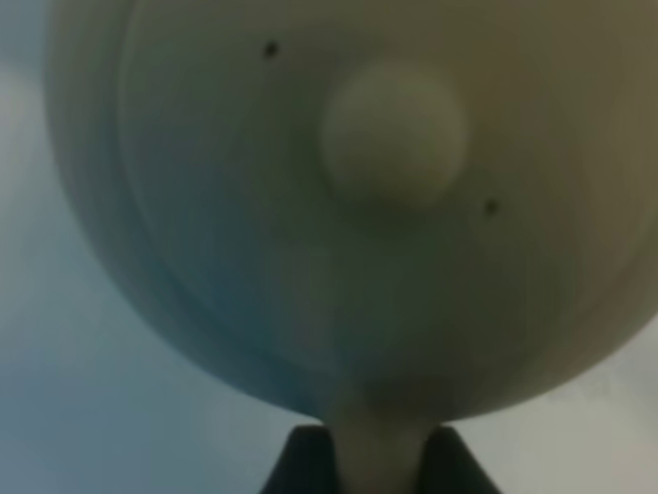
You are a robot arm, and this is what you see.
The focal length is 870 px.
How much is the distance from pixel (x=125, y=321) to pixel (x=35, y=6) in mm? approximately 76 mm
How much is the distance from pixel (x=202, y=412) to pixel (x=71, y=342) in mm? approximately 37 mm
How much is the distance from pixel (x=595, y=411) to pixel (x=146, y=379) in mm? approximately 108 mm
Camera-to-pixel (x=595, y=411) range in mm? approximately 203 mm
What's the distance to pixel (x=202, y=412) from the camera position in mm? approximately 218 mm
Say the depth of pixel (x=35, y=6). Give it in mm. approximately 193 mm
